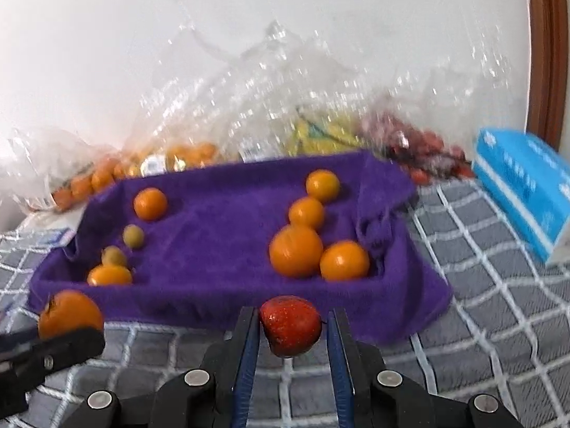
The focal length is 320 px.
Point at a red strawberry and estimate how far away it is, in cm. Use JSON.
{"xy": [291, 322], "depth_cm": 11.3}
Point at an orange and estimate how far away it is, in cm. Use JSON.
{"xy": [297, 246], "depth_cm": 24.0}
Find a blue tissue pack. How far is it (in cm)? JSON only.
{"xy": [552, 206], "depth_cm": 19.7}
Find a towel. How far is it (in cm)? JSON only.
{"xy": [201, 265], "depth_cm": 28.2}
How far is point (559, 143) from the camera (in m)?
0.412
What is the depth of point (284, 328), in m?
0.112
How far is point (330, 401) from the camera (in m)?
0.169
